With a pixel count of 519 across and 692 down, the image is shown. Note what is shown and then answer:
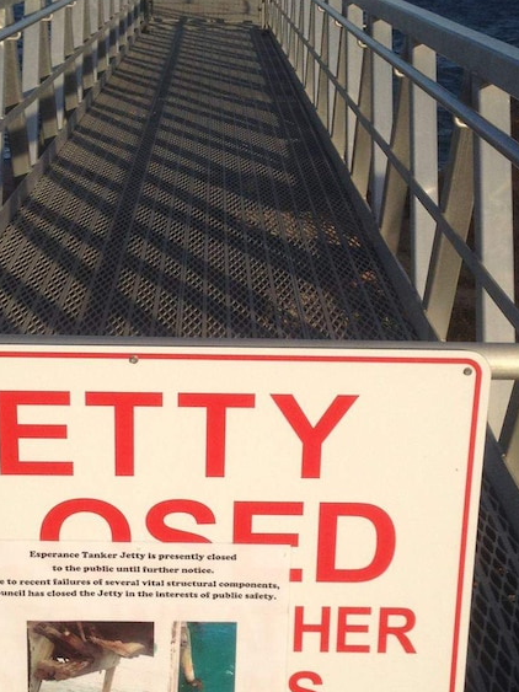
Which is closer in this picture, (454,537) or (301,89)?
(454,537)

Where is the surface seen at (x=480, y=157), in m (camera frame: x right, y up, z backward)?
(0.66, 0.57, -3.94)

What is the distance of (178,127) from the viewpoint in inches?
363

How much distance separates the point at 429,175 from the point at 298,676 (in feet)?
12.5

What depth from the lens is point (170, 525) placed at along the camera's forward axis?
65.5 inches

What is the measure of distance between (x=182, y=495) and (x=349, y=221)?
16.4ft

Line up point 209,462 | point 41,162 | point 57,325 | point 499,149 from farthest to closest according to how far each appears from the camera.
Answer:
point 41,162, point 57,325, point 499,149, point 209,462

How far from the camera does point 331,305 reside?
517 centimetres

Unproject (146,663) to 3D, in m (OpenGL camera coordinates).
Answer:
(-0.15, -0.42, -1.73)

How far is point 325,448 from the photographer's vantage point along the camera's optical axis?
165 centimetres

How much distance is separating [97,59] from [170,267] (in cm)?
685

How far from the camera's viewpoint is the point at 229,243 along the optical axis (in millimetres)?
6030

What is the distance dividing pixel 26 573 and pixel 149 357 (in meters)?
0.34

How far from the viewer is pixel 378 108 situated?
21.0 feet

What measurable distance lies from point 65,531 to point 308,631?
35 cm

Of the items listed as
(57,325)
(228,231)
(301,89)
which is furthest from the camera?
(301,89)

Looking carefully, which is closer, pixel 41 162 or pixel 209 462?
pixel 209 462

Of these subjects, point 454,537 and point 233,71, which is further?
point 233,71

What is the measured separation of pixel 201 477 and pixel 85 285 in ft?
12.2

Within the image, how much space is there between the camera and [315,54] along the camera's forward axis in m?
9.51

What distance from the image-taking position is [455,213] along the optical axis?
4.61 m

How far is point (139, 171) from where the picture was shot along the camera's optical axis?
767 cm

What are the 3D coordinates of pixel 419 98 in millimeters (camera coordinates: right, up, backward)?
(648, 998, -5279)
